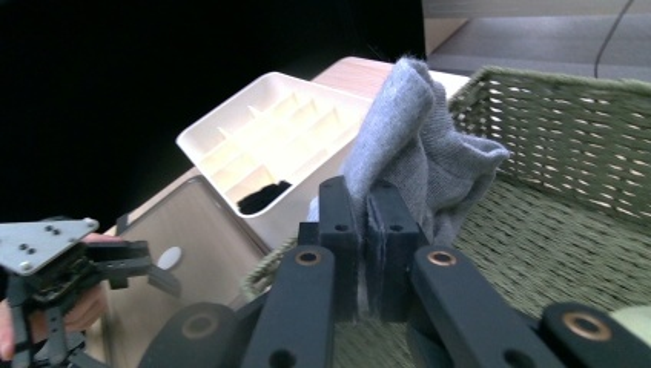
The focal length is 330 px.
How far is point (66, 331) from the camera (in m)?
0.288
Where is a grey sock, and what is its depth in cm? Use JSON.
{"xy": [410, 151], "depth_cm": 11.3}
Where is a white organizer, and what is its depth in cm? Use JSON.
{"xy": [277, 134], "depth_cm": 49.5}
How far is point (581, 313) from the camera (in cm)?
5.6
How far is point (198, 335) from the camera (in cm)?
5.3
